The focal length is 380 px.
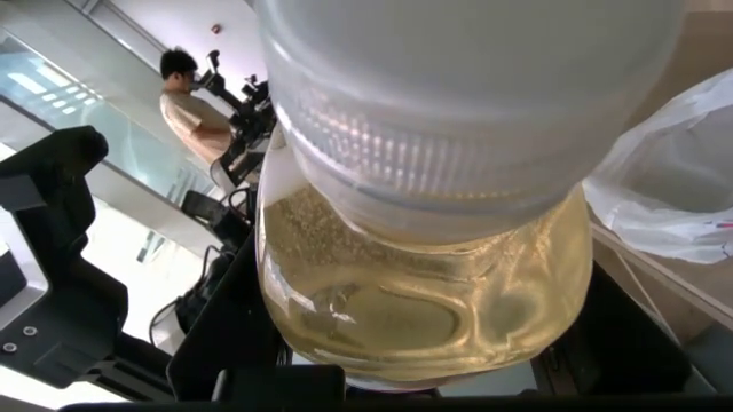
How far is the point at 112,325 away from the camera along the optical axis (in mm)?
321
